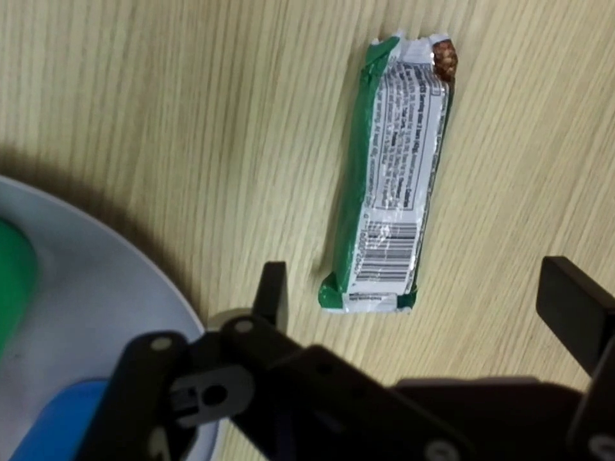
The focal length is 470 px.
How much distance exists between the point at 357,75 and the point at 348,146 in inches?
1.32

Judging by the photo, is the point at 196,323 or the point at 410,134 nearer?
the point at 410,134

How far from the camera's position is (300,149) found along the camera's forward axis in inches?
8.97

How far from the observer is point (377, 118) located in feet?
0.65

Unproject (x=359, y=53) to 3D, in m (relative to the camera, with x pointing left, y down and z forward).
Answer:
(-0.024, -0.081, 0.214)

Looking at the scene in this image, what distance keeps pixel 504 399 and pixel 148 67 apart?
0.624ft

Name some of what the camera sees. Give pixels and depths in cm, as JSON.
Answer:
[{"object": "green-and-white wrapped bar", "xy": [398, 166], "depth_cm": 20.8}]

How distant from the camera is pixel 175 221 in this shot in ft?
0.77

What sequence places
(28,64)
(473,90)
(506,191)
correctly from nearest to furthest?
1. (28,64)
2. (473,90)
3. (506,191)

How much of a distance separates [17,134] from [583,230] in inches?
11.45

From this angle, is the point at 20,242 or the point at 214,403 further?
the point at 20,242

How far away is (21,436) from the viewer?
264 mm

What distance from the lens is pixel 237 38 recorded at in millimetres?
207

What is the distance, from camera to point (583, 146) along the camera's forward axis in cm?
24.2

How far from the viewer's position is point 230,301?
0.26m

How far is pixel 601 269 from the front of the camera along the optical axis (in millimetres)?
273

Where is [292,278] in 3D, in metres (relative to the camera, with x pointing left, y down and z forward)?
(0.008, 0.026, 0.253)

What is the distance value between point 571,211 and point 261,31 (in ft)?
0.62
